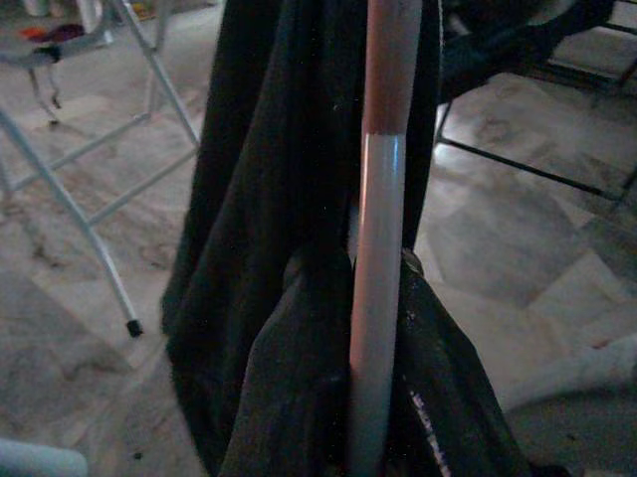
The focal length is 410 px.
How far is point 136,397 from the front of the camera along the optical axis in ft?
2.506

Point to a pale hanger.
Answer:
(378,248)

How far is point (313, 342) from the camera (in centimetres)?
5.9

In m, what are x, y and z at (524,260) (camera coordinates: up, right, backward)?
(-0.057, 0.536, -1.064)

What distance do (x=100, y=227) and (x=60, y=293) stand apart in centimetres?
19.2

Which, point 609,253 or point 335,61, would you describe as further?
point 609,253

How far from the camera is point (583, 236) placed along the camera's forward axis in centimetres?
116.5

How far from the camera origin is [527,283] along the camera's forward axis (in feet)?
3.319

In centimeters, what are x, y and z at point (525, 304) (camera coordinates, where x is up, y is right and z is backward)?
(-15.6, 48.8, -96.4)

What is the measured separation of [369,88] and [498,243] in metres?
1.136

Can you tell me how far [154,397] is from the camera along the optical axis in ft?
2.512

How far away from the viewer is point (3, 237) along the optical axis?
3.135ft

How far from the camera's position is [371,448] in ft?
0.189

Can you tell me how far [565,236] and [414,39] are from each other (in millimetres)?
1292

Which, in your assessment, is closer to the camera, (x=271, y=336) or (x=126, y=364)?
(x=271, y=336)

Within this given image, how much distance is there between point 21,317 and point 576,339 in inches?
48.05

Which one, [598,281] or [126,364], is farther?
[598,281]

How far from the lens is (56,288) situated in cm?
88.8
